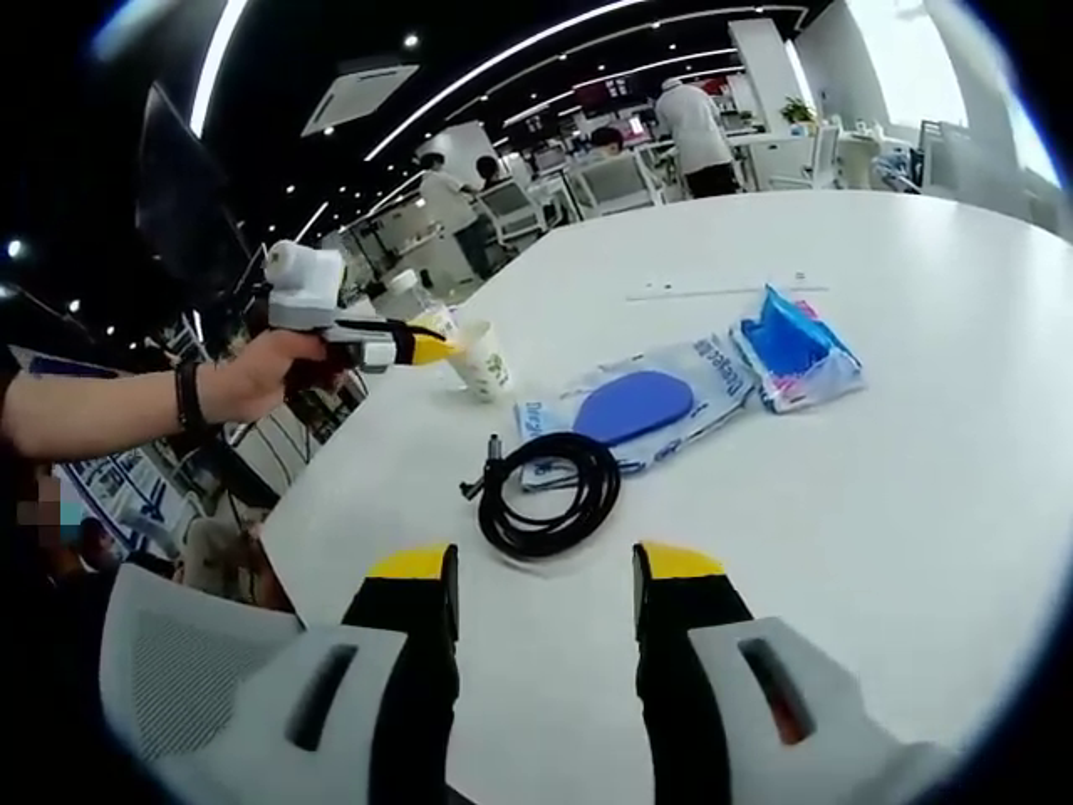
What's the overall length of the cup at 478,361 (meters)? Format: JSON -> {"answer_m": 0.099}
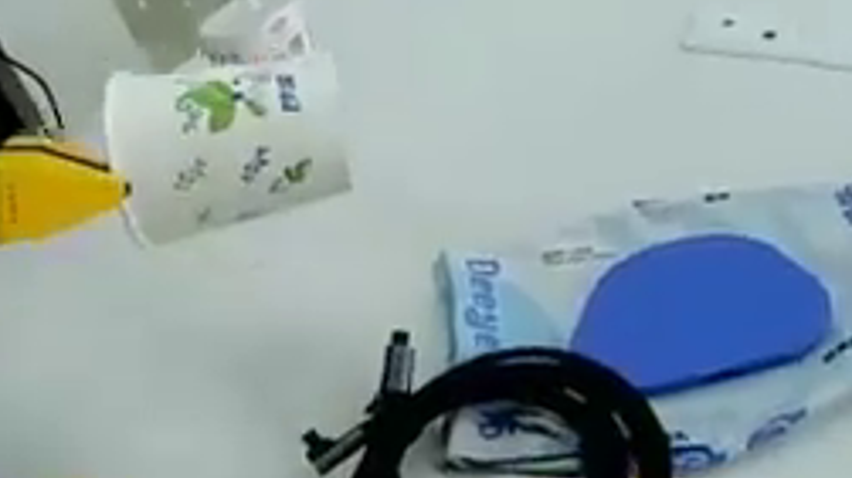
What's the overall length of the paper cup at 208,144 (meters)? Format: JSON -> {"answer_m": 0.079}
